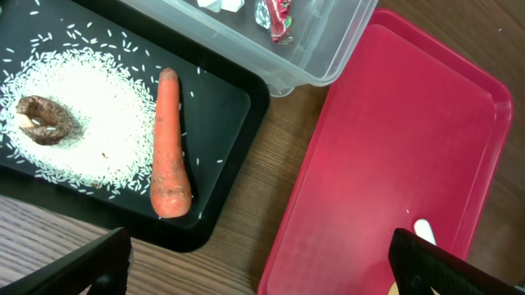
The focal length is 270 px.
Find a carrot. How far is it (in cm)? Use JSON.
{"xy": [170, 195], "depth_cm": 24.5}
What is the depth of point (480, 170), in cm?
40.2
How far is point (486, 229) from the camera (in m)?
0.42
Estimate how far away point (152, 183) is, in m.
0.25
